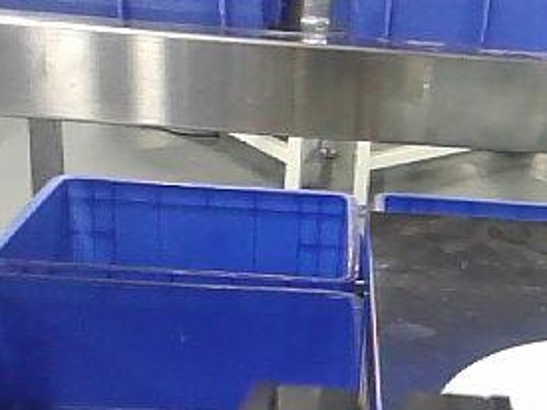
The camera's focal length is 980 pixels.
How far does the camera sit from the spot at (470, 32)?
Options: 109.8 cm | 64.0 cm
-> 64.0 cm
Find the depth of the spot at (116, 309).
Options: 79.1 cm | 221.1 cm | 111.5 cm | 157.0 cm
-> 111.5 cm
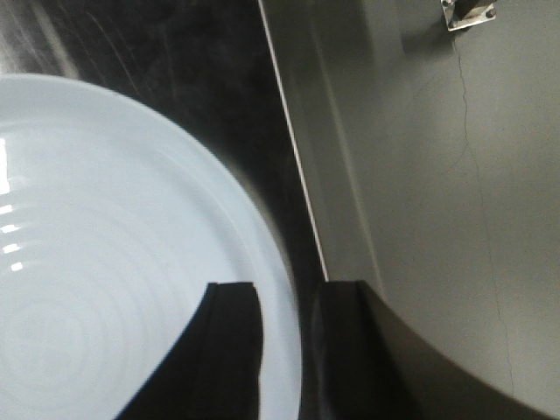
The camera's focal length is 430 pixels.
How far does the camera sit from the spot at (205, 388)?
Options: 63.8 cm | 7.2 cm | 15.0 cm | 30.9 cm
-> 7.2 cm
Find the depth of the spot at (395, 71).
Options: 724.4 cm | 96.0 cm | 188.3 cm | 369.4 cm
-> 96.0 cm
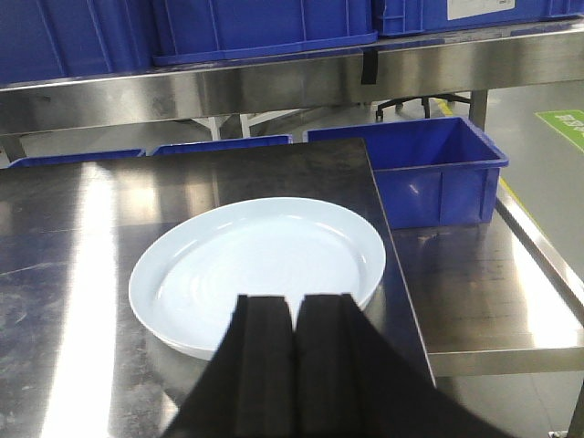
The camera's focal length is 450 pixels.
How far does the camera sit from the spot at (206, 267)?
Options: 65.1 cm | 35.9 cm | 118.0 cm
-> 35.9 cm
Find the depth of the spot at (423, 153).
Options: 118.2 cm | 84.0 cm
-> 118.2 cm
